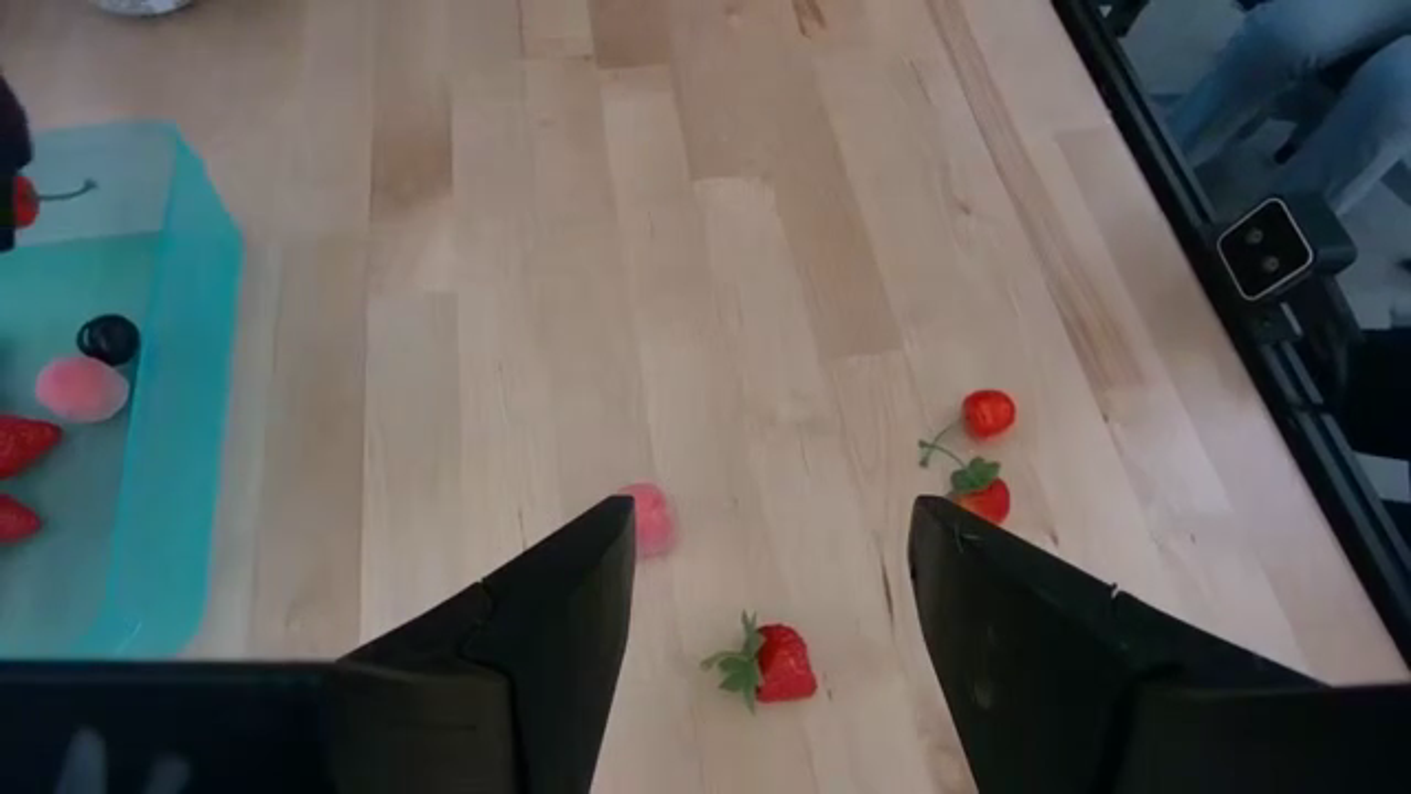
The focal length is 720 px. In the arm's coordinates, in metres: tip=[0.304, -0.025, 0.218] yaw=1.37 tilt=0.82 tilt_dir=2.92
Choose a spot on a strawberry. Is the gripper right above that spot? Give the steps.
Strawberry: pixel (777, 660)
Spot straight below the gripper: (723, 684)
Offset right in the picture ≈ 0.021 m
Offset up in the picture ≈ 0.007 m
Picture right, in the arm's axes = (cos(yaw), sin(yaw)) = (cos(1.37), sin(1.37)) = (0.199, 0.980)
Picture up, in the arm's axes = (-sin(yaw), cos(yaw)) = (-0.980, 0.199)
Move = offset right × picture right + offset up × picture up = 0.021 × (0.199, 0.980) + 0.007 × (-0.980, 0.199) = (-0.003, 0.022) m
Target = tip + move = (0.304, -0.025) + (-0.003, 0.022) = (0.301, -0.003) m
Distance to move = √((-0.003)² + 0.022²) = 0.022 m
Lined up (within 0.02 m)? 0.022 ≥ 0.02, so no
